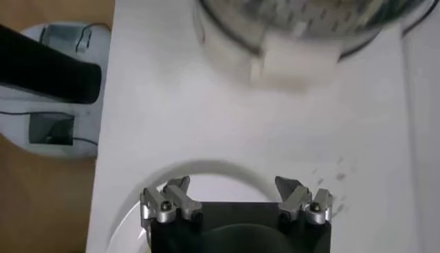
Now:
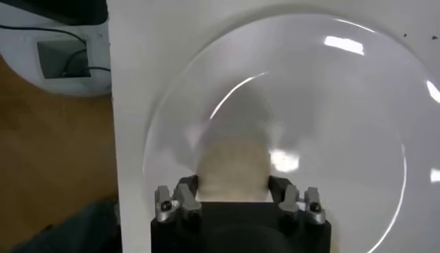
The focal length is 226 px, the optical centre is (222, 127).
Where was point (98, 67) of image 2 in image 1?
[82, 139]
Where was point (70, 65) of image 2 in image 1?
[54, 129]
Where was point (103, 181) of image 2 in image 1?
[64, 239]
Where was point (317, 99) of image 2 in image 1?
hidden
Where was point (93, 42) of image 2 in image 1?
[81, 118]
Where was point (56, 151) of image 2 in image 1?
[21, 207]
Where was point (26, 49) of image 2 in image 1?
[19, 118]
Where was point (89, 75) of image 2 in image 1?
[71, 144]
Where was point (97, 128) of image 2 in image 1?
[68, 186]
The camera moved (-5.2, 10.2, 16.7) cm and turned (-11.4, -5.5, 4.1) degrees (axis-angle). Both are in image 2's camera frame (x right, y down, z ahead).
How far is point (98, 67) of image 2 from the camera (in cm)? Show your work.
Match in image 1: (82, 139)
Lens distortion: small
Corrected for the turn = (82, 139) rotated by (11.4, 5.5, -4.1) degrees = (109, 103)
Disparity in y = 103 - 67 = 36 px
Pixels from centre = 103 - 127 = -24 px
Depth = (focal length × move down - pixels from centre × move ahead) / disparity = (226 × 10.2 - (-24) × 16.7) / 36 = (2305.2 - (-400.8)) / 36 = 2706 / 36 = 75.2 cm
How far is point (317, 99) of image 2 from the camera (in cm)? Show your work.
Match in image 1: hidden, so can't triangulate
Estimated depth ≈ 24.0 cm
